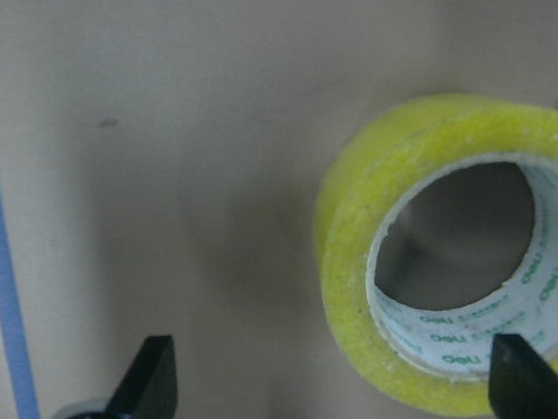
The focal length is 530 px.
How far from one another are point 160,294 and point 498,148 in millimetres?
126

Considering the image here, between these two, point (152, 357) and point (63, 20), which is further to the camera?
point (63, 20)

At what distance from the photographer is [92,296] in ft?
0.643

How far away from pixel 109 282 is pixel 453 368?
0.410 ft

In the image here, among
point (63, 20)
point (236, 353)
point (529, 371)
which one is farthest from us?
point (236, 353)

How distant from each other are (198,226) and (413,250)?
3.07 inches

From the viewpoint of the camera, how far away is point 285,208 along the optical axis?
18.4cm

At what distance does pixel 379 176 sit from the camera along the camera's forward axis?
14.6 centimetres

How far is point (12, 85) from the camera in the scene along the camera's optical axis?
0.568 feet

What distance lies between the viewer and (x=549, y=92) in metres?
0.173

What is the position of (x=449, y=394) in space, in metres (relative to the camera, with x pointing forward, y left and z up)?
(0.169, -0.056, -0.060)

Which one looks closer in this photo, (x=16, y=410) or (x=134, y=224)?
(x=134, y=224)

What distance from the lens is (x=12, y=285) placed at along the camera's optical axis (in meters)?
0.194

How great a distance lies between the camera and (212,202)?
0.184m

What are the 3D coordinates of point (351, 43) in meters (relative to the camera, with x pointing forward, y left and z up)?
(0.169, -0.023, 0.053)

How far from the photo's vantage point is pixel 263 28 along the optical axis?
0.167 meters

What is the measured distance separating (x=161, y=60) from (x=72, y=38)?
0.092ft

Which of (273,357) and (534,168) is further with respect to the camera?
(273,357)

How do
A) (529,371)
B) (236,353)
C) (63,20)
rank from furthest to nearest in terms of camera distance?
(236,353)
(63,20)
(529,371)

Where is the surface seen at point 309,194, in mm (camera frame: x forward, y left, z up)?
(183, -11, 5)

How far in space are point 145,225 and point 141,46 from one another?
60 millimetres

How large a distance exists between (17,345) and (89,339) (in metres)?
0.028

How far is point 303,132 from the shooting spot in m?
0.177
